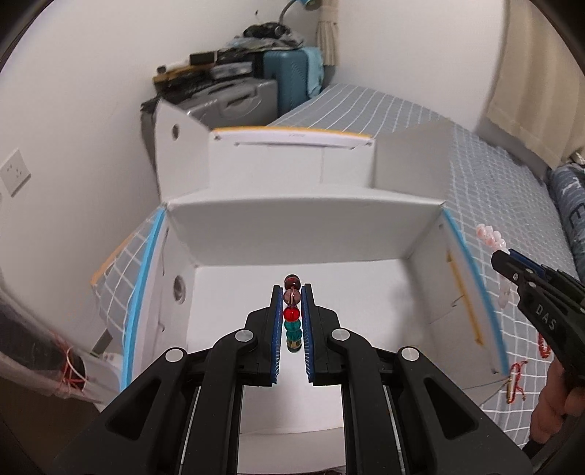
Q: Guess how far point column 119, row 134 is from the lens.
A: 47.7 centimetres, roughly.
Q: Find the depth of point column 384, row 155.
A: Maybe 39.9 centimetres.
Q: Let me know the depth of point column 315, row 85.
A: It's roughly 88.6 centimetres from the lens.
